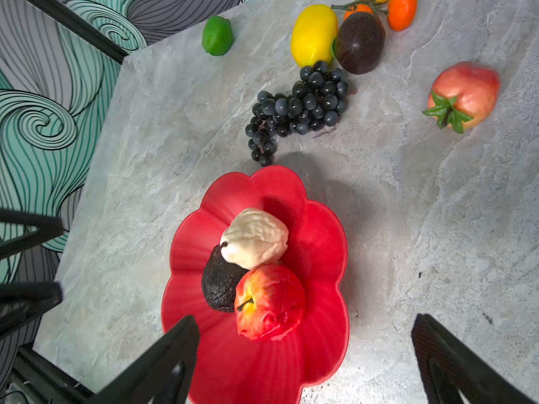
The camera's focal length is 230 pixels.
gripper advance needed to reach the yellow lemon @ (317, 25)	315 millimeters
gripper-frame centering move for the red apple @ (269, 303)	Left: 32 millimeters; down: 94 millimeters
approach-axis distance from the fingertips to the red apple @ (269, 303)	90 millimeters
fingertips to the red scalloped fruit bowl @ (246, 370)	Left: 62 millimeters; down: 186 millimeters; forward: 84 millimeters
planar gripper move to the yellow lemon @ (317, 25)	Right: 18 millimeters; up: 144 millimeters
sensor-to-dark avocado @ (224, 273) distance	269 millimeters
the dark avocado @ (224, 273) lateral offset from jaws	Left: 93 millimeters
